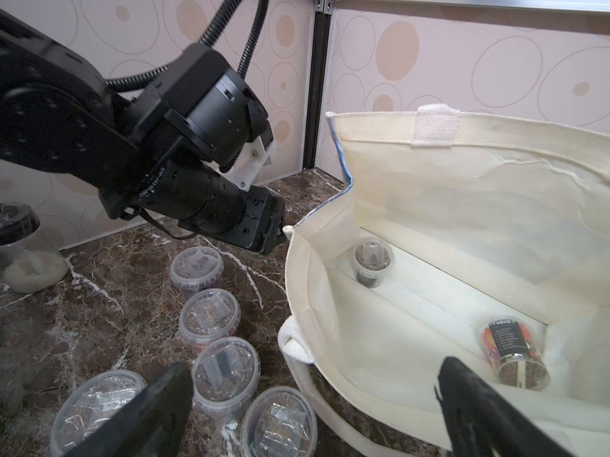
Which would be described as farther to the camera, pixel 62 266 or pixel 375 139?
pixel 62 266

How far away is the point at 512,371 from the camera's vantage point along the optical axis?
1.014 ft

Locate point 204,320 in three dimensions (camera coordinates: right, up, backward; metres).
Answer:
(-0.119, -0.103, -0.313)

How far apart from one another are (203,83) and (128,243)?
1.369 feet

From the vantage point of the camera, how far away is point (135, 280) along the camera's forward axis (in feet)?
1.391

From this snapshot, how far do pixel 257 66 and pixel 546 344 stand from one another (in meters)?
0.728

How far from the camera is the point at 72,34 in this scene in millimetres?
396

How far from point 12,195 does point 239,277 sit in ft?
1.268

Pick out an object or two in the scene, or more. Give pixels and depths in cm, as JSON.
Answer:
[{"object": "upright jar", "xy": [371, 261], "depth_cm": 41.6}, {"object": "tipped jar", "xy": [515, 351], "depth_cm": 31.2}]

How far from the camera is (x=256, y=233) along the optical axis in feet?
0.874

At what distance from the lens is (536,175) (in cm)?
24.5

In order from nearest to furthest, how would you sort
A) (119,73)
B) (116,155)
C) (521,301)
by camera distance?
(116,155) < (521,301) < (119,73)

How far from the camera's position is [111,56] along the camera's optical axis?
43.5 centimetres

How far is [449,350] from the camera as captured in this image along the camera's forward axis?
365mm

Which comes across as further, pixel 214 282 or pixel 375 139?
pixel 214 282

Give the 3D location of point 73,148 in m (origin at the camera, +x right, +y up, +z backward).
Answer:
(-0.129, 0.042, -0.148)

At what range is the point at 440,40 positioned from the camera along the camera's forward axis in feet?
1.620

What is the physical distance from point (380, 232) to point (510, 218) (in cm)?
19.2
